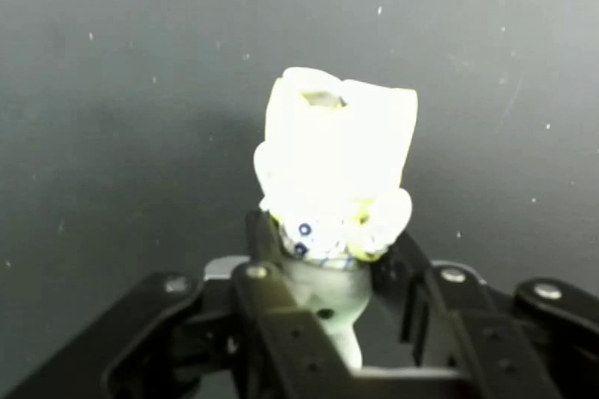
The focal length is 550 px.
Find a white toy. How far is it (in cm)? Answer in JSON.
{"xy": [340, 123], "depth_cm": 14.6}
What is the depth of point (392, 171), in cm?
14.7
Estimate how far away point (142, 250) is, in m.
0.245
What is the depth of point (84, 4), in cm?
21.3
